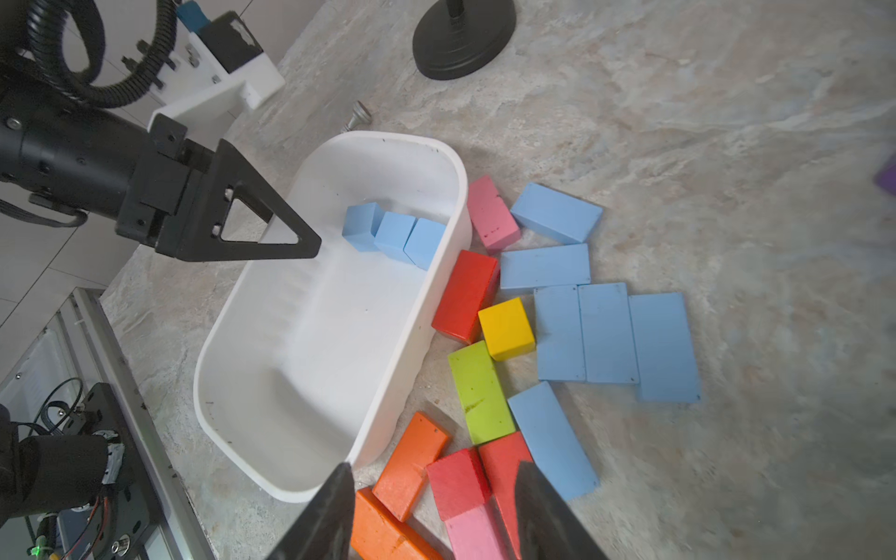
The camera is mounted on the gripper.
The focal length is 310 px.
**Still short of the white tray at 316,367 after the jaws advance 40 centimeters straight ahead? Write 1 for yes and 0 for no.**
0

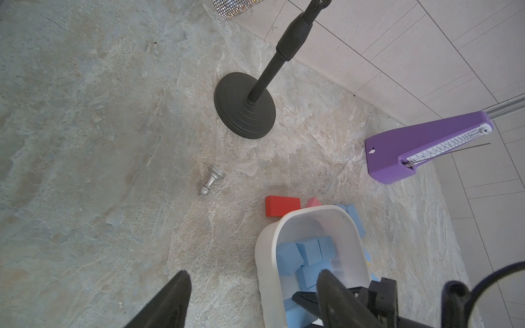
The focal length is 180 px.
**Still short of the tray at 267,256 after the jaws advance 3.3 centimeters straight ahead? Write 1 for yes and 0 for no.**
1

